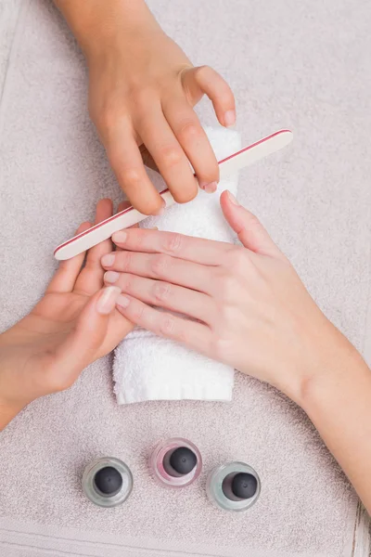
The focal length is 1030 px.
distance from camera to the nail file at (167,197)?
roughly 65.5 cm
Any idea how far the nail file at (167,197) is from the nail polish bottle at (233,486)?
roughly 18.7 cm
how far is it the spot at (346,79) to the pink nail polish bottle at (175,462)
roughly 30.9 cm
